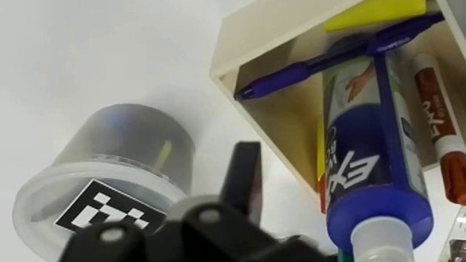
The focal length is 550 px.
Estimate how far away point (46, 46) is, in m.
0.363
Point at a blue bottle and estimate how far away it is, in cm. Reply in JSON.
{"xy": [377, 198], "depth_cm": 24.8}
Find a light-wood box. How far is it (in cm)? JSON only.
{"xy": [274, 36], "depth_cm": 29.0}
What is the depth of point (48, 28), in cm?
35.4
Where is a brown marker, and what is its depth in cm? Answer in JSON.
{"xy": [463, 189], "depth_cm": 27.4}
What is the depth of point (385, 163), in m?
0.259
